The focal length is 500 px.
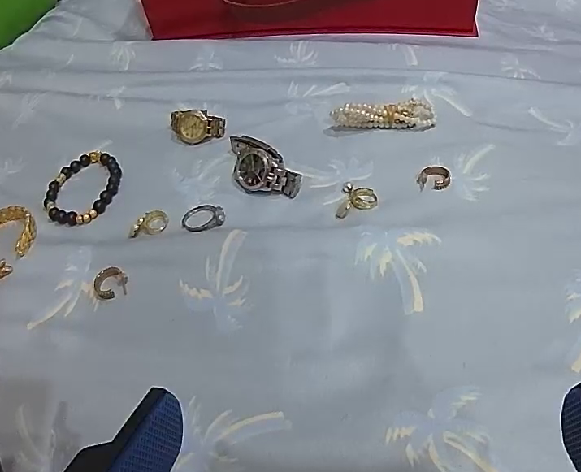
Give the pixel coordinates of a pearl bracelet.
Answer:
[383, 114]

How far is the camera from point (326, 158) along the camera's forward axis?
0.307 metres

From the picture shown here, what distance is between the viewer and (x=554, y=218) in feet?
0.825

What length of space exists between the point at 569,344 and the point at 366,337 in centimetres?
9.2

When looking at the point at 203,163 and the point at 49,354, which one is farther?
the point at 203,163

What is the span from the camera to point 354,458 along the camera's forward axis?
0.581 ft

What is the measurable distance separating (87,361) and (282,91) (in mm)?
238

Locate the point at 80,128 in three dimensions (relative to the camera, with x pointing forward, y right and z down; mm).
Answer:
(374, -170, -85)

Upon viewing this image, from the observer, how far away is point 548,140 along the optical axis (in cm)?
30.2

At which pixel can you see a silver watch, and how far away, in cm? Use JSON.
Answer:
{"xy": [263, 177], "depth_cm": 28.6}

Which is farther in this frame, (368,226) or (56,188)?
(56,188)

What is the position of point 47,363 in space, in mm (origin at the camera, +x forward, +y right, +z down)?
(225, -123, 61)

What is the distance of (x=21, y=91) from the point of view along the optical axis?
0.451 meters

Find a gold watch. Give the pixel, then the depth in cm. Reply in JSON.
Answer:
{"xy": [194, 124], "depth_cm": 33.4}

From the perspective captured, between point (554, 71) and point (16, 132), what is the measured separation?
0.467 m

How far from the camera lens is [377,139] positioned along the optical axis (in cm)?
31.7

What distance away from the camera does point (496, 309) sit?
0.215 m

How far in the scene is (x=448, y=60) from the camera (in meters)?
0.388

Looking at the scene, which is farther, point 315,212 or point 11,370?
point 315,212

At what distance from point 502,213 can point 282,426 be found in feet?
0.537

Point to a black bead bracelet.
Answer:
[84,188]
